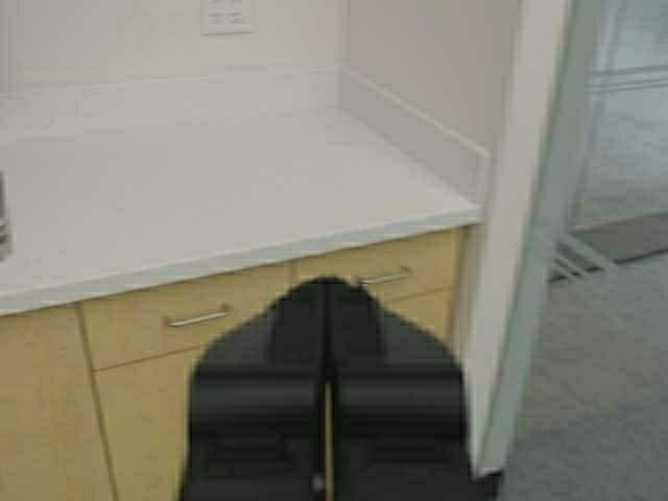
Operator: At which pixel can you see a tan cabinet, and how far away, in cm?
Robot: column 137, row 325, 104.9 centimetres
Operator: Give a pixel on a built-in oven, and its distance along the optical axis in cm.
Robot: I can't answer that: there isn't a built-in oven in the photo.
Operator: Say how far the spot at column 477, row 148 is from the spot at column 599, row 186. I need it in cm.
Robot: The spot at column 477, row 148 and the spot at column 599, row 186 sit about 20.8 centimetres from each other.
